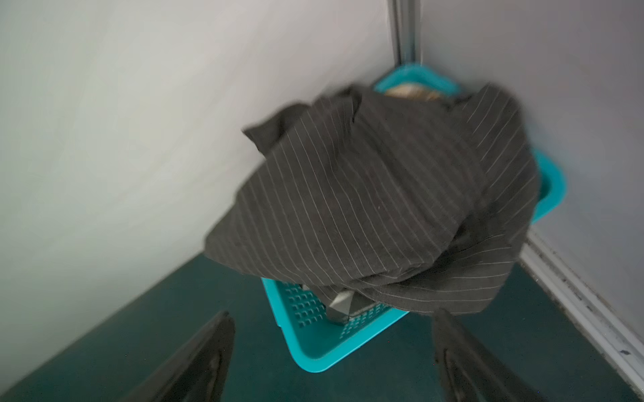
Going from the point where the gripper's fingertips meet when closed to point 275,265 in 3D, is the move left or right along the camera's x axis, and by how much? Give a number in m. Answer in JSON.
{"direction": "left", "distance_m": 0.053}

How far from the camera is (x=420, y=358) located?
31.1 cm

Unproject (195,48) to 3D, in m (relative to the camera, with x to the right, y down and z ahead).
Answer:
(-0.142, -0.151, 0.246)

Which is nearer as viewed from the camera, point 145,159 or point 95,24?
point 95,24

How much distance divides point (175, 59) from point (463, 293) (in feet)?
1.25

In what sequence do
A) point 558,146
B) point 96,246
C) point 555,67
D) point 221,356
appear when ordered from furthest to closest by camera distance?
point 96,246, point 558,146, point 555,67, point 221,356

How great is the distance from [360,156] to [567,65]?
0.19m

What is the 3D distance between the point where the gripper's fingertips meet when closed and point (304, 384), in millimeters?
338

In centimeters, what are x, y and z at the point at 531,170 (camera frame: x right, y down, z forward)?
(21.5, -2.5, 23.5)

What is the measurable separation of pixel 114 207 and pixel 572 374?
64.4cm

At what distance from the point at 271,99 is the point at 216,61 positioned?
0.282ft

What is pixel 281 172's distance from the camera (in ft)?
0.85

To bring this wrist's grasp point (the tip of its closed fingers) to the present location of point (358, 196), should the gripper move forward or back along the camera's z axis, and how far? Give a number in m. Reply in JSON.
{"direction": "forward", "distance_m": 0.158}

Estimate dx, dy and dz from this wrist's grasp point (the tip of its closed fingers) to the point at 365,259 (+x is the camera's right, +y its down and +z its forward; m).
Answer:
(0.042, 0.010, 0.138)

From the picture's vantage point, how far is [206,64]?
0.26 meters

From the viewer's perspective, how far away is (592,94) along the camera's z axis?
0.587 ft

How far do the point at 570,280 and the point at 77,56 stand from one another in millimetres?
587

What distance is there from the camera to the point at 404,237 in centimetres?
23.9

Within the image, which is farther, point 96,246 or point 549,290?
point 96,246

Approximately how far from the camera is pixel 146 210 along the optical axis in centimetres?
38.2

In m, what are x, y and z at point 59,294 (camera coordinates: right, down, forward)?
(-0.517, 0.179, 0.438)

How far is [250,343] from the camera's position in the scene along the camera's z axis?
1.302 feet

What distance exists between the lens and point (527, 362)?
0.28 m

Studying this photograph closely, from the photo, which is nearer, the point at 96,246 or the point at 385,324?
the point at 385,324

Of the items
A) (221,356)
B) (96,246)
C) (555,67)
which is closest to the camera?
(221,356)

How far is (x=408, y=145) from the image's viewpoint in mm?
273

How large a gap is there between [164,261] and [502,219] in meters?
0.62
